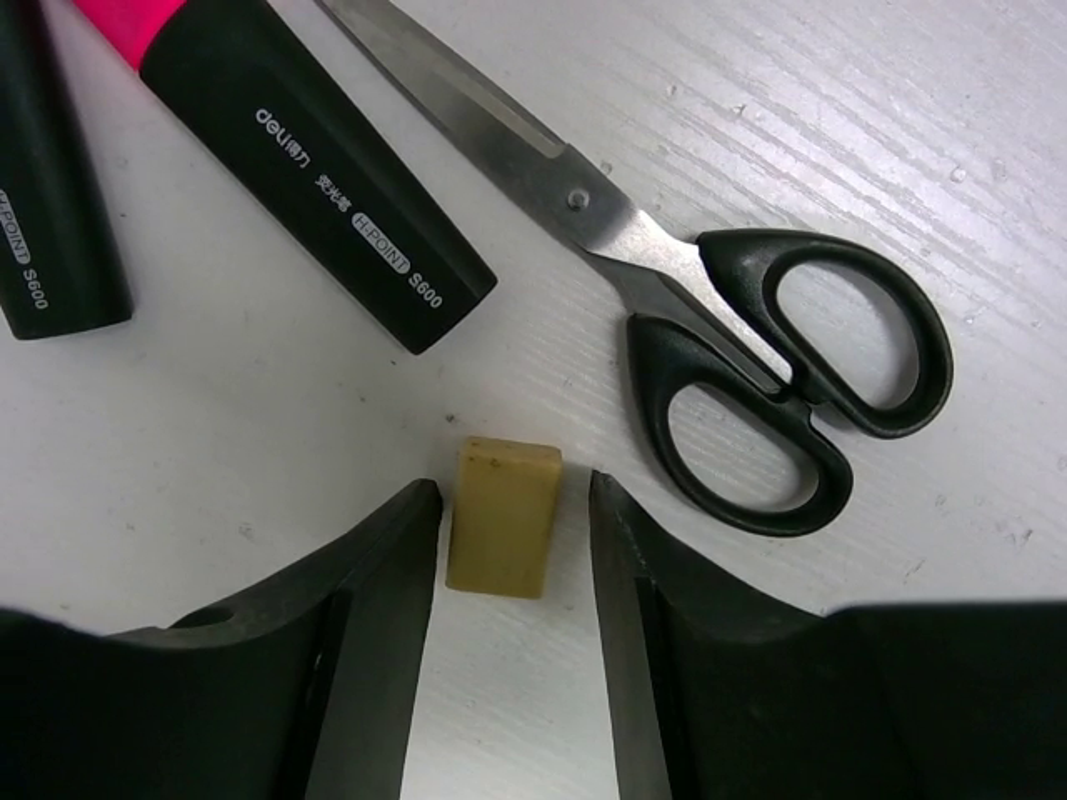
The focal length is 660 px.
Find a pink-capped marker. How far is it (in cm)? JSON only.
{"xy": [224, 62], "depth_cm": 11.5}
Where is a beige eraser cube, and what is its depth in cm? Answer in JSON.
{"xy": [509, 479], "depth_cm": 13.8}
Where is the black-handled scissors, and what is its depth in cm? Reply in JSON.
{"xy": [709, 325], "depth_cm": 13.7}
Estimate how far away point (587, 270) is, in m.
0.139
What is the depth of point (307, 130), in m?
0.119
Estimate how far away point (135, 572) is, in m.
0.155
